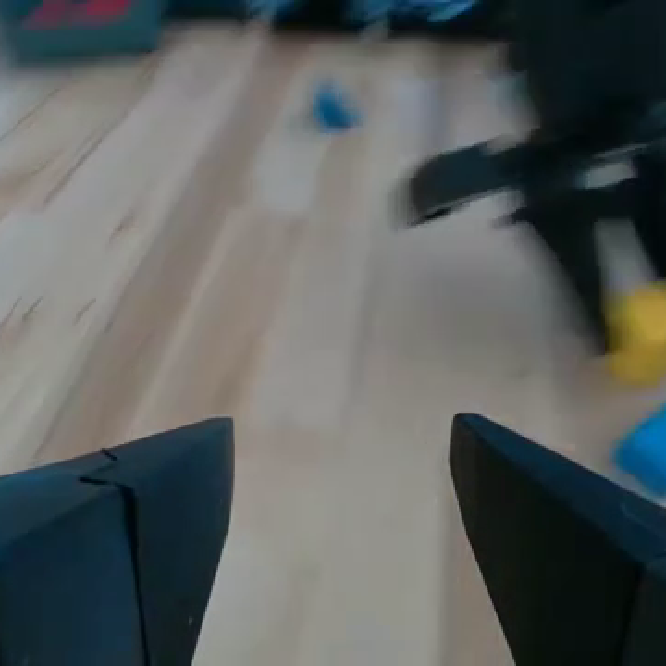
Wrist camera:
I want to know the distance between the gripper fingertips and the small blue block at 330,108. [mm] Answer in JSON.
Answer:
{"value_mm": 376}
